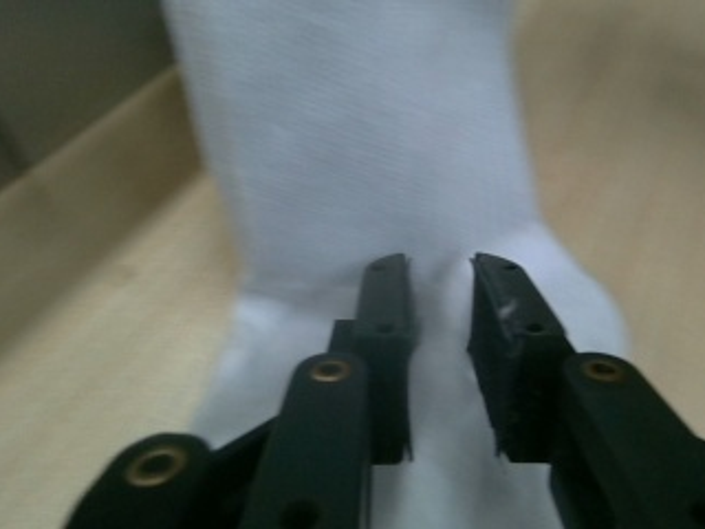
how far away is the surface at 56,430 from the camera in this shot 10.2 centimeters.
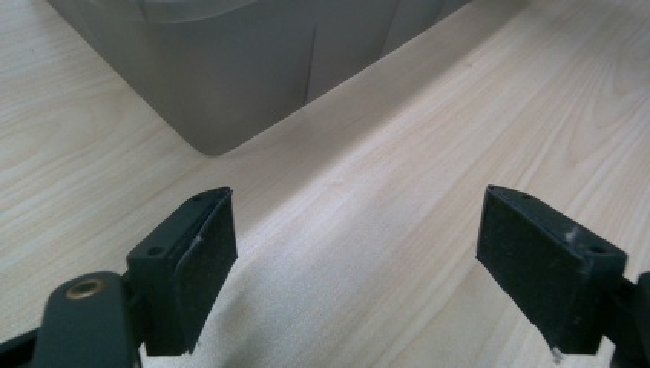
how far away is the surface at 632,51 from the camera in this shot 24.2 centimeters.
